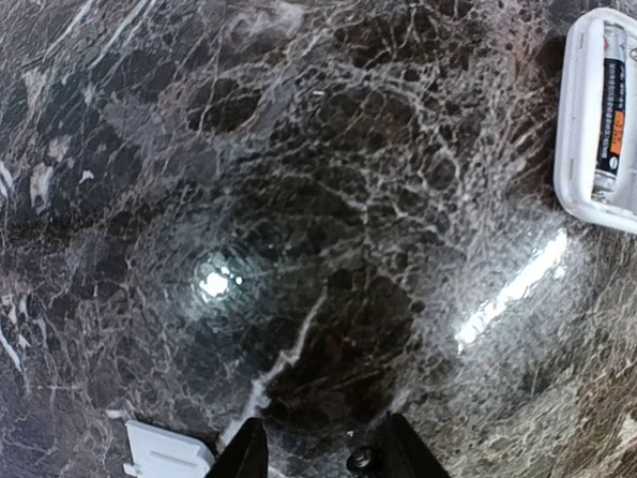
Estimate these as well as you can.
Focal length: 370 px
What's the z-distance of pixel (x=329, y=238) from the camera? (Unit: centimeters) 8.9 centimeters.
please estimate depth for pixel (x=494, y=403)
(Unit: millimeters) 91 millimeters or so.
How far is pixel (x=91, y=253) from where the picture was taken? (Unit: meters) Looks like 0.098 meters.
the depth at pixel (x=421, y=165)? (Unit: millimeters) About 84 millimeters from the camera.
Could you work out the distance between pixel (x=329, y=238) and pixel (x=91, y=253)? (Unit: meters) approx 0.073 meters
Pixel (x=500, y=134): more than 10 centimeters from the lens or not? No
